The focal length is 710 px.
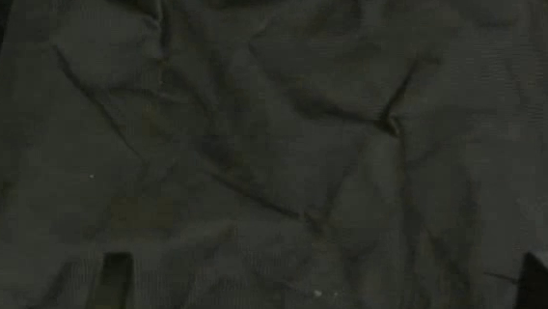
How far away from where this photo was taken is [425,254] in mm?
269

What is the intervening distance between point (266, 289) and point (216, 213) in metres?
0.03

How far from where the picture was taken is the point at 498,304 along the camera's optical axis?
0.29 meters

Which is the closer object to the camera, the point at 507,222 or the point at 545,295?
the point at 545,295

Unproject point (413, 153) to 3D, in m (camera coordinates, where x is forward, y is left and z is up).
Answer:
(0.266, -0.050, 0.000)

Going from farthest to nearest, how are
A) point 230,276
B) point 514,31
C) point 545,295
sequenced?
1. point 514,31
2. point 230,276
3. point 545,295

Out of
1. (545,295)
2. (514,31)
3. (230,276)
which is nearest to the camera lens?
(545,295)

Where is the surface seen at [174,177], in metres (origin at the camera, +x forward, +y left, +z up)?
(0.251, 0.036, -0.008)

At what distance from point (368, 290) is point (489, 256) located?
0.06m

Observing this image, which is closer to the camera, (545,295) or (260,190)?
(545,295)

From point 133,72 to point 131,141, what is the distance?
26 millimetres

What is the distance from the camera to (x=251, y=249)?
9.70 inches

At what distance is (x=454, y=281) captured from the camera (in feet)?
0.92

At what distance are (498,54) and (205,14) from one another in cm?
10.9

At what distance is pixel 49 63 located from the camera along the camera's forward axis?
0.858 ft

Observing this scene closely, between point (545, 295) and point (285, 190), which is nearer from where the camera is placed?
point (545, 295)

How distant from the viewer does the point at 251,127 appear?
0.838 feet

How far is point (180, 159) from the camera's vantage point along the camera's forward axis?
253 mm

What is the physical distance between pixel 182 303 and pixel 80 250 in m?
0.04

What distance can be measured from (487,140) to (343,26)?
0.07 metres

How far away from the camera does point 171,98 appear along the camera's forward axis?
25.9cm

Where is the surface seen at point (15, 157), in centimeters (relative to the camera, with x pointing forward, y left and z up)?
(25.4, 9.5, -0.1)

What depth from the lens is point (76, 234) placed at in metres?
0.25
